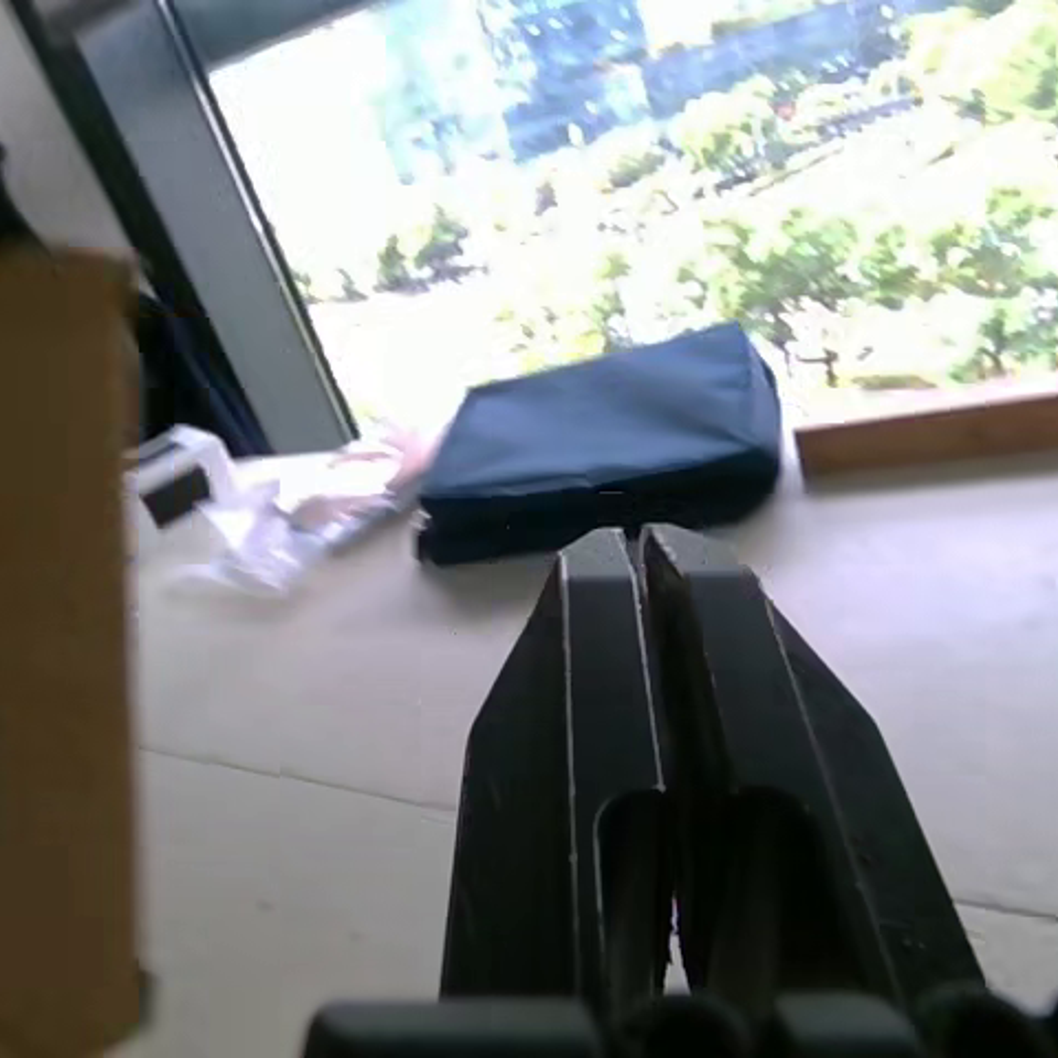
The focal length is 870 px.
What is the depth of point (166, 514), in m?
0.74
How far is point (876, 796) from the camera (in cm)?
6.3
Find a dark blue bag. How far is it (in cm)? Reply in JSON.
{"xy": [607, 444], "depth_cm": 51.2}
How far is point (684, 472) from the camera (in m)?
0.47
